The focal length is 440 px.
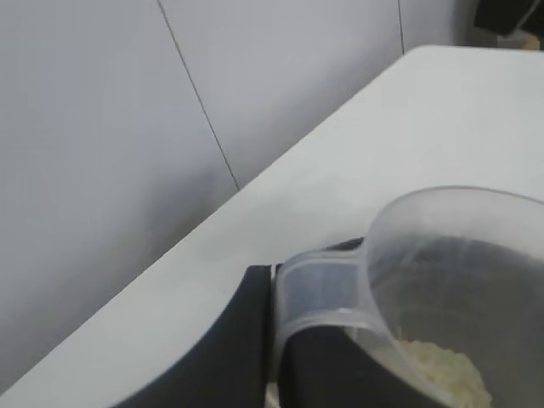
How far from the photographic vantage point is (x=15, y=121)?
14.75 inches

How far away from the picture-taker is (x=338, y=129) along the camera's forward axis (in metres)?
0.54

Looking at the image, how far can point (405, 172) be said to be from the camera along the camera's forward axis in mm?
432

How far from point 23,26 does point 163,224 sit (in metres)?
0.25

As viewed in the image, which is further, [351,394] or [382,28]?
[382,28]

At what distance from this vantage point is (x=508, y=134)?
17.34 inches

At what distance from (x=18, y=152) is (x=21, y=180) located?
0.03 m

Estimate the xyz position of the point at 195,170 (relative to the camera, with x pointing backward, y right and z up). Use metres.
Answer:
(-0.536, -0.099, 0.027)

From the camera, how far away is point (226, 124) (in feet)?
1.80

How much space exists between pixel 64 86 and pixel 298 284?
0.37 metres

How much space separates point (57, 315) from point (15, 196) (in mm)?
142

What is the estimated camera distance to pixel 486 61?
0.56 m

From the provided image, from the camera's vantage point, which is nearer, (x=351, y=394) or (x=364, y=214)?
(x=351, y=394)

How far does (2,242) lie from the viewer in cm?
40.0

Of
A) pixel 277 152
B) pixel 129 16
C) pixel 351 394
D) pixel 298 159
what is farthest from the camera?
pixel 277 152

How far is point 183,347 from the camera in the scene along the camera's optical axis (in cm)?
35.6

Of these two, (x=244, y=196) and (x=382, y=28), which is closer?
(x=244, y=196)

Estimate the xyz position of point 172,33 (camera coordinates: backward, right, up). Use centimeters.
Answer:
(-45.9, -10.9, 16.6)

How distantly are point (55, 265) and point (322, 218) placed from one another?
0.27 metres

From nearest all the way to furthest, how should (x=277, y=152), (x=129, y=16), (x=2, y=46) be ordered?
1. (x=2, y=46)
2. (x=129, y=16)
3. (x=277, y=152)

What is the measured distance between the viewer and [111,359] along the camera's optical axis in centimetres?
36.8

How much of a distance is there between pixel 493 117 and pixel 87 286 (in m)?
0.47

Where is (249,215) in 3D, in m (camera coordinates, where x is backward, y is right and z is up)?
(-0.461, -0.029, -0.024)
